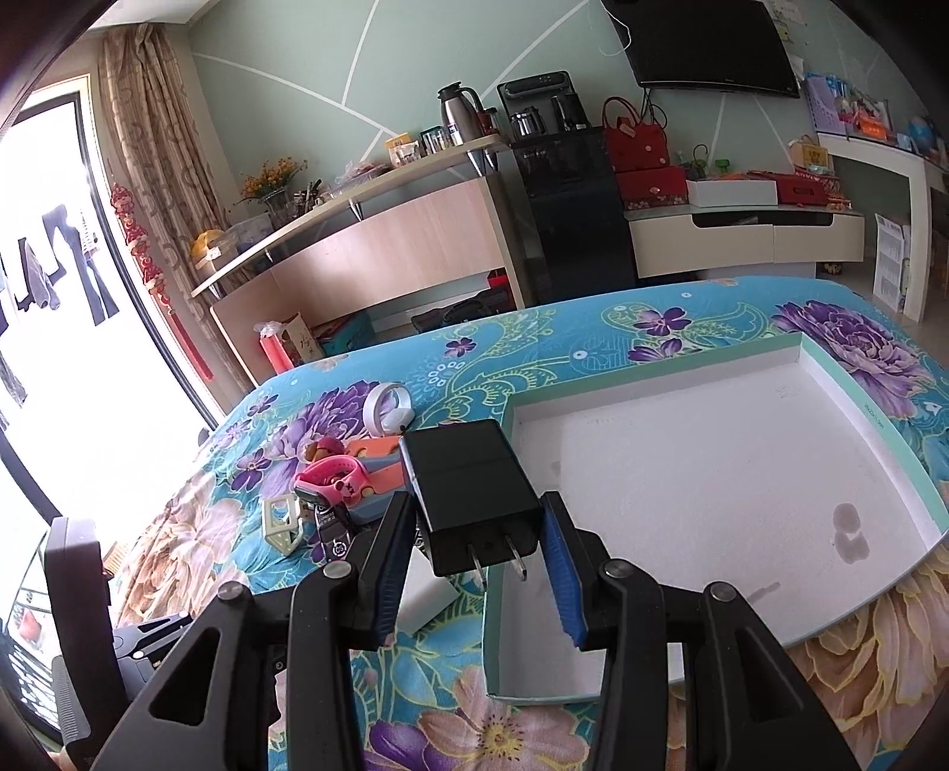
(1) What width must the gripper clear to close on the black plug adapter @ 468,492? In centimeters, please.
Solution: About 3.7 centimeters.
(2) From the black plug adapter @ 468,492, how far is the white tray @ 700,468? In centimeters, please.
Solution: ~18.3 centimeters
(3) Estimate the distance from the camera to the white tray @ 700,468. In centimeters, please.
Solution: The camera is 21.1 centimeters from the white tray @ 700,468.
